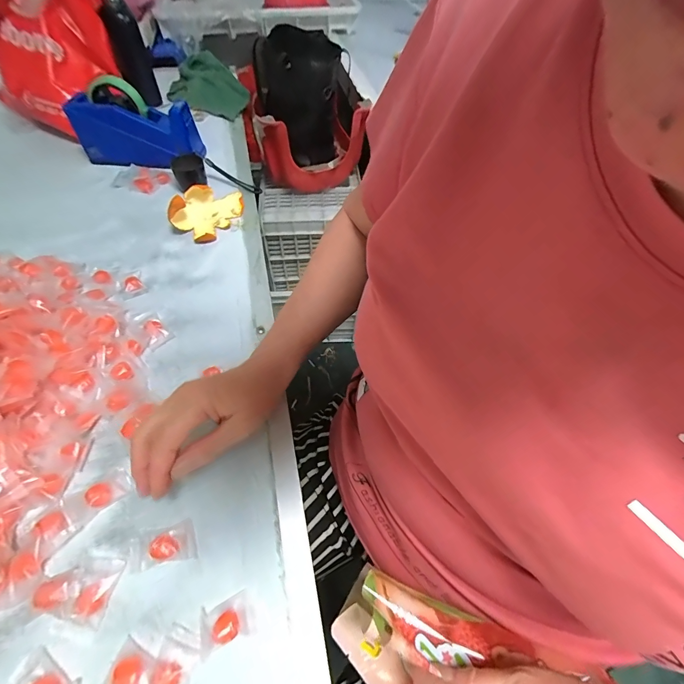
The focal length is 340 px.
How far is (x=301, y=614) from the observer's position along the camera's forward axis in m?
0.281

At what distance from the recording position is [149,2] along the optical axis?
3.366ft

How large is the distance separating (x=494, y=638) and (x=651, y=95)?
33.0cm

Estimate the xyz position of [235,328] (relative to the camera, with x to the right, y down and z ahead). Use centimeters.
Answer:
(-14.4, -1.8, 45.6)

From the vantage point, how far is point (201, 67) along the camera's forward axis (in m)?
0.862

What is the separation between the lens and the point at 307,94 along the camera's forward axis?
2.362 ft

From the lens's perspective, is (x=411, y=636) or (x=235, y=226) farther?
(x=235, y=226)

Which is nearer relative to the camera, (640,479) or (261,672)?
(640,479)

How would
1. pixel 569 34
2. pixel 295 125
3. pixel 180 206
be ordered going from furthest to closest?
pixel 295 125
pixel 180 206
pixel 569 34

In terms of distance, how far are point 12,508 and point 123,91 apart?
2.106ft

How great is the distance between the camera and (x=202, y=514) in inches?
12.45

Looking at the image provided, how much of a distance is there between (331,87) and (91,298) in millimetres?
678

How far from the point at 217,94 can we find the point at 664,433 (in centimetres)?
104.2

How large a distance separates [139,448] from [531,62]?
1.173 ft

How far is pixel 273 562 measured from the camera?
30.2 centimetres

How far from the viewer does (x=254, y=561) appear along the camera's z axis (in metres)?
0.302

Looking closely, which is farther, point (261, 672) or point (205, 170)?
point (205, 170)

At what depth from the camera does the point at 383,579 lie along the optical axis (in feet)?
0.881

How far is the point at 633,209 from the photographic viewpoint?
130 millimetres

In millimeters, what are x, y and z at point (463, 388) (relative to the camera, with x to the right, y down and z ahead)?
(71, 27, 198)

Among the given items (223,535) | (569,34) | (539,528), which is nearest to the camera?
(569,34)

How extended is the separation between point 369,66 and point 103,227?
110.0 centimetres

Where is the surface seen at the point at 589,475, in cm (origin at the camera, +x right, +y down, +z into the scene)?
(11.6, 6.3, 15.9)
